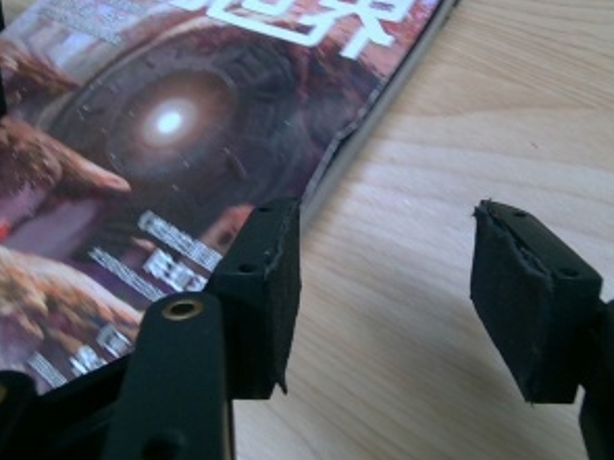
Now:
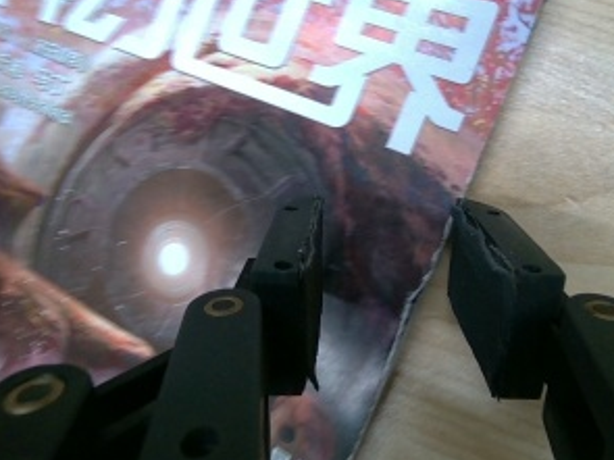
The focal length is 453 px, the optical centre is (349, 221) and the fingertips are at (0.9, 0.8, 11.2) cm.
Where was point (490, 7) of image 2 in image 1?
out of view
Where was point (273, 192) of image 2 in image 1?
[257, 81]
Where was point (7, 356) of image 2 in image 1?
out of view
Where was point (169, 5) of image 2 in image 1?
out of view
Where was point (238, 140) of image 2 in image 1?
[240, 54]
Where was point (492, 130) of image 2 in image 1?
[411, 45]
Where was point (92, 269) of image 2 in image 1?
[100, 131]
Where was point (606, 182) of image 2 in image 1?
[484, 103]
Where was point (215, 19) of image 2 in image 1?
out of view
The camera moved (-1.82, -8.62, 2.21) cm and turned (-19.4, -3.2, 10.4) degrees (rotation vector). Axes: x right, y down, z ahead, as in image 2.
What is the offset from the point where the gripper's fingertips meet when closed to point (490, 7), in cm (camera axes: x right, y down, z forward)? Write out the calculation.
Same point in image 1: out of view, so can't triangulate
Depth ≈ 11.2 cm
Right of the camera = (x − centre x) × depth ÷ focal length = (490 − 349) × 11.2 ÷ 453 = 3.5 cm
Down from the camera = (y − centre y) × depth ÷ focal length = (7 − 221) × 11.2 ÷ 453 = -5.3 cm
Offset = (right, down, depth) − fingertips = (3.5, -5.3, 11.2) − (0.9, 0.8, 11.2) = (2.6, -6.1, 0.0) cm
Between the fingers? no
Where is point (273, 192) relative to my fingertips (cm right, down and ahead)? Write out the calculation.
Same point in image 1: (257, 81)
Lens distortion: small
Without the rotation = (257, 81) rotated by (19.4, 3.2, -10.4) degrees = (226, -89)
Disparity in y = -89 − 192 = -281 px
Pixels from centre = -89 − 221 = -310 px
Depth = (focal length × move down − pixels from centre × move ahead) ÷ disparity = (453 × (-8.62) − (-310) × 2.21) ÷ (-281) = (-3904.86 − (-685.1)) ÷ (-281) = -3219.76 ÷ (-281) = 11.5 cm
Right of the camera = (x − centre x) × depth ÷ focal length = (273 − 349) × 11.5 ÷ 453 = -1.9 cm
Down from the camera = (y − centre y) × depth ÷ focal length = (192 − 221) × 11.5 ÷ 453 = -0.7 cm
Offset = (right, down, depth) − fingertips = (-1.9, -0.7, 11.5) − (0.9, 0.8, 11.2) = (-2.8, -1.5, 0.3) cm
Between the fingers? maybe
